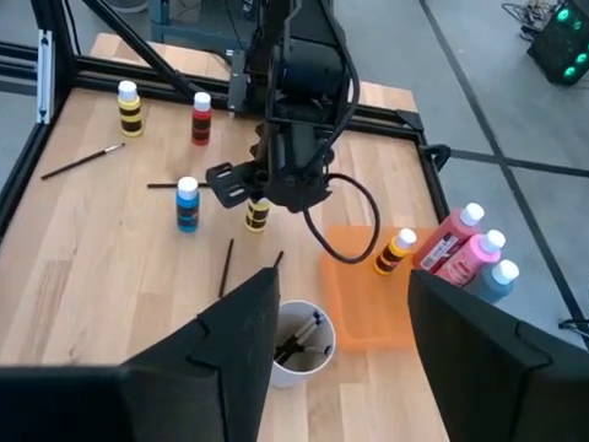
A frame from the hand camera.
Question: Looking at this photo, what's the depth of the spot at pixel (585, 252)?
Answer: 210.2 cm

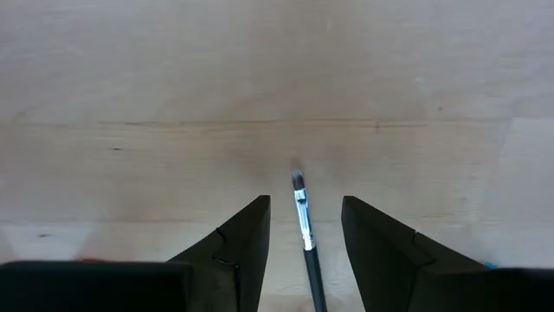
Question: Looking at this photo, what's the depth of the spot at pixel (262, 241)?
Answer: 8.6 cm

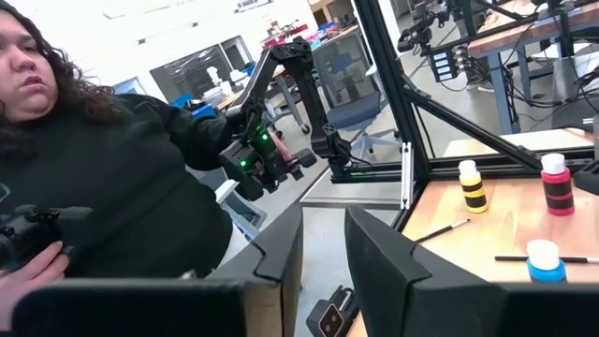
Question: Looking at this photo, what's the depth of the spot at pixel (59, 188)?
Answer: 47.2 cm

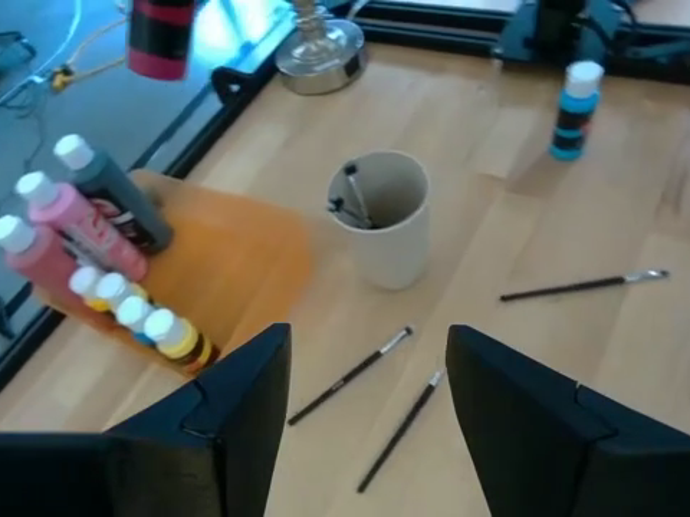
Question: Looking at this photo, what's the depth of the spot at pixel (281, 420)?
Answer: 9.3 cm

